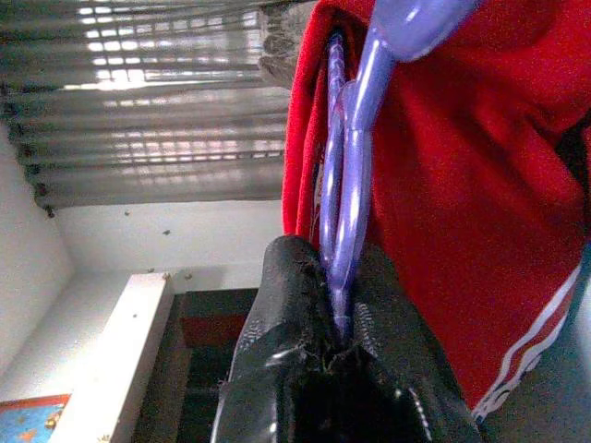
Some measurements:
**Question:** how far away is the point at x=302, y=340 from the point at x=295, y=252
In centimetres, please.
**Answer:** Roughly 2.2cm in a straight line.

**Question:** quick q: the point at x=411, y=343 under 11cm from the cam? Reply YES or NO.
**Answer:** YES

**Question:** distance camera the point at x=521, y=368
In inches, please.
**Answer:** Depth: 6.6in.

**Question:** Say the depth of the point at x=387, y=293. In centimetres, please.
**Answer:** The point at x=387, y=293 sits about 6.9cm away.

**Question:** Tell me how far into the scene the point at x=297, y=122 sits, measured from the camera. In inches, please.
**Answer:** 4.1in or so.

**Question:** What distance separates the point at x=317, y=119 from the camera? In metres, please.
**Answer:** Roughly 0.099m.

